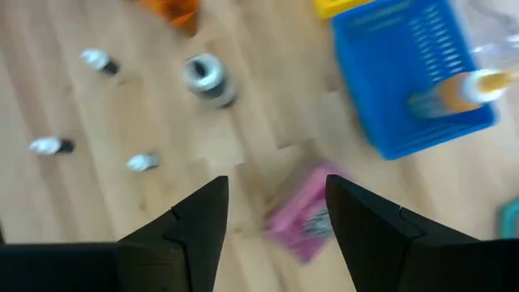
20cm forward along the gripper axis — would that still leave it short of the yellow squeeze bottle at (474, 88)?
No.
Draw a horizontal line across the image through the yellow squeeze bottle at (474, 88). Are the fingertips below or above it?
Below.
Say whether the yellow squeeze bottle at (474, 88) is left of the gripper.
No.
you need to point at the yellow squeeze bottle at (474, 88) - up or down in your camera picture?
Up.
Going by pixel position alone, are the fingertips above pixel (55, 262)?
Yes.
